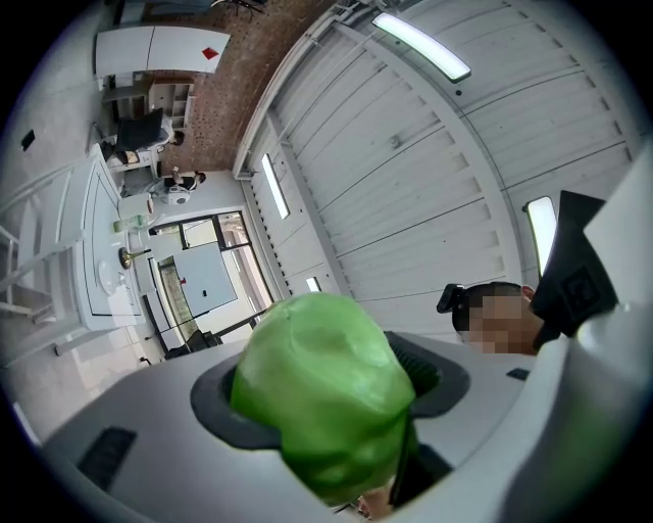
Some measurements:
Compute the depth of the spot at pixel column 435, row 144 in camera coordinates. -> about 3.4 feet
Straight-line distance, the spot at pixel column 448, row 187 to the spot at pixel column 365, row 248? -> about 3.7 feet
Report the depth value at the spot at pixel column 448, row 187. -> about 3.6 feet
What distance separates the spot at pixel column 313, row 288 from the camera? -> about 7.4 feet
What is the depth value of the spot at pixel column 358, row 284? -> about 7.1 feet
Estimate the true distance between the spot at pixel column 313, row 288 and the spot at pixel column 307, row 189. -> about 5.0 feet
Estimate depth: the spot at pixel column 307, row 189. -> about 7.3 feet
